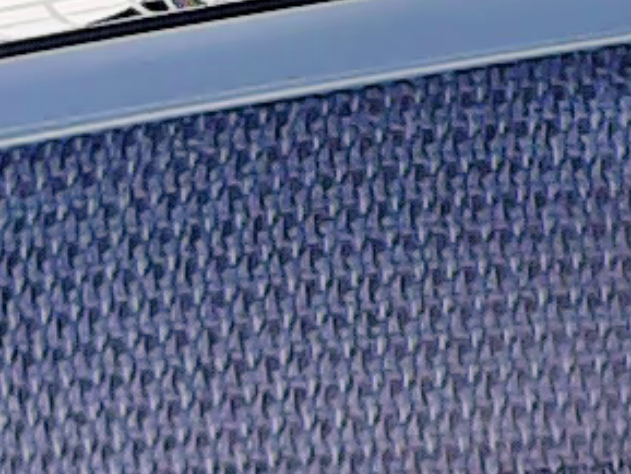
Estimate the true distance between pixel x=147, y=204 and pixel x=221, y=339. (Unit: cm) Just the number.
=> 2.9
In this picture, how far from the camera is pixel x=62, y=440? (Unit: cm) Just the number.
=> 27.0
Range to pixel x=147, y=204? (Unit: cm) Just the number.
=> 26.7
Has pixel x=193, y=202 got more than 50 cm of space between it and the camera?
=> No
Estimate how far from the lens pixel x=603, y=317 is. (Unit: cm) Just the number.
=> 27.0
